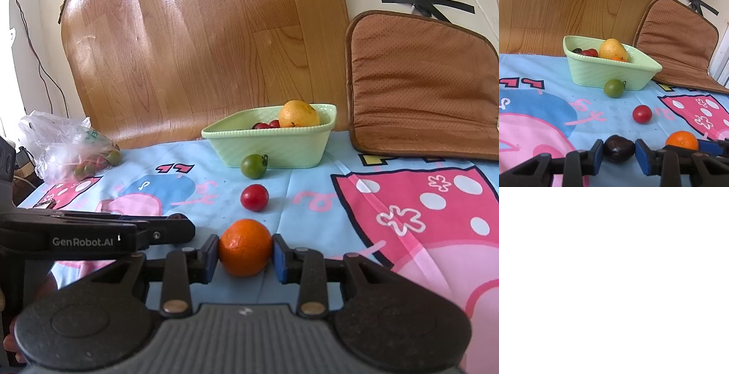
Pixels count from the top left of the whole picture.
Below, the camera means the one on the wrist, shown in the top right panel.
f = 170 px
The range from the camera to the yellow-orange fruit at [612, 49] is 335 millimeters.
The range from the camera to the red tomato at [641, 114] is 209 millimeters.
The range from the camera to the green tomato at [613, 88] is 246 millimeters.
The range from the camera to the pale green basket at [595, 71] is 245 millimeters.
